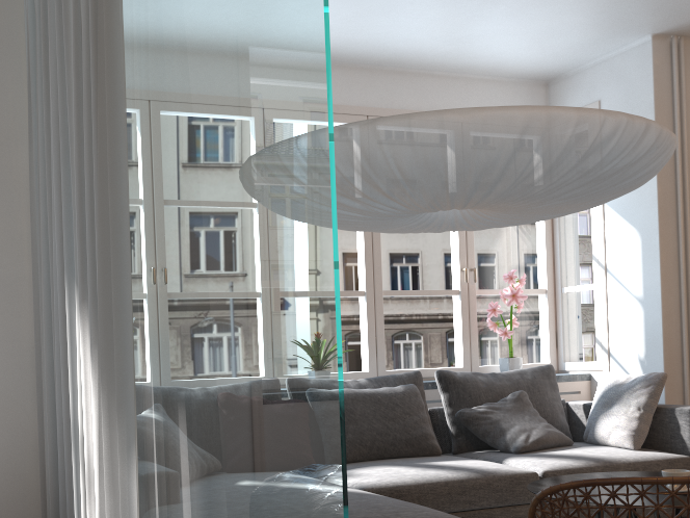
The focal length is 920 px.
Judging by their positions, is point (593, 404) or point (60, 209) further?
point (593, 404)

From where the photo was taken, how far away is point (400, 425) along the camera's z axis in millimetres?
4779

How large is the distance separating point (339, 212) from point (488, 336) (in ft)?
170

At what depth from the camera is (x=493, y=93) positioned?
6327 millimetres

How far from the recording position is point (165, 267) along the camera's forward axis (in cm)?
233

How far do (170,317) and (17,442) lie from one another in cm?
196

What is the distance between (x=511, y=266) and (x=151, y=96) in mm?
53067

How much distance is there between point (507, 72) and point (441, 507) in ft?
10.6

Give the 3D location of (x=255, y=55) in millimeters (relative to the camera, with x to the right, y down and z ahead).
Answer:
(-168, -373, 1745)

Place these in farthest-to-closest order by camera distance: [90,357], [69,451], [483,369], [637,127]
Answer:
[483,369] > [69,451] > [637,127] > [90,357]

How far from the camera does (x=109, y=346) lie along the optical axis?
2349 mm

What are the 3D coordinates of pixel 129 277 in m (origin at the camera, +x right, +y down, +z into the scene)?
(-0.56, 0.05, 2.38)

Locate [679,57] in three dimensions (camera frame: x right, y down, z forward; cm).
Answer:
(197, -117, 576)

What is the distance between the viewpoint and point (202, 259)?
205 centimetres

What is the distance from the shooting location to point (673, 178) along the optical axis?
5648 mm

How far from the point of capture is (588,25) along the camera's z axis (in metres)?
5.45

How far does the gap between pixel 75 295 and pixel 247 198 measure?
1376 mm

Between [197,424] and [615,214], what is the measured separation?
4354mm

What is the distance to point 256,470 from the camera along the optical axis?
68.4 inches

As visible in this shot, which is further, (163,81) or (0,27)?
(0,27)

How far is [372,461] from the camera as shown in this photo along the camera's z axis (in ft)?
15.2

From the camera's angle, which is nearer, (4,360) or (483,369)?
(4,360)

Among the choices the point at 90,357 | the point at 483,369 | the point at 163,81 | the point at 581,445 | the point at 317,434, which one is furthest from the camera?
the point at 483,369
